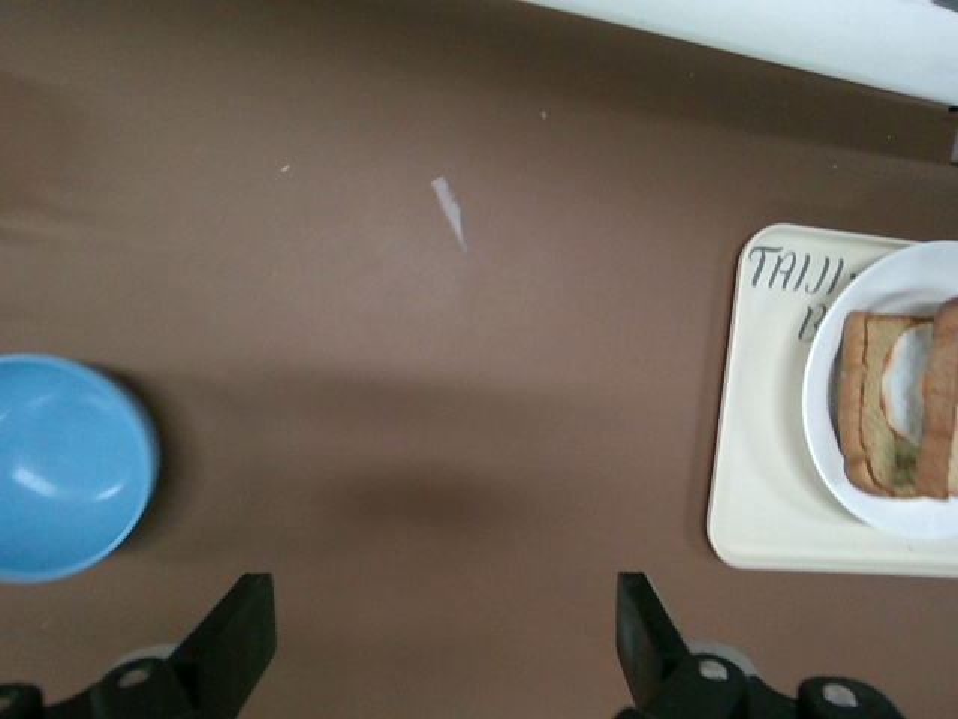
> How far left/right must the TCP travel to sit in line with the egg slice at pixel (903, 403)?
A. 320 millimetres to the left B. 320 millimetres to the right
B
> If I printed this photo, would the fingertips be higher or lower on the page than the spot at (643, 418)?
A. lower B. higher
A
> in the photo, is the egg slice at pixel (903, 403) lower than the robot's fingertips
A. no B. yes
A
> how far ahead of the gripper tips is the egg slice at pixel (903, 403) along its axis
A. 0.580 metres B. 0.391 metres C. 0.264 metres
C
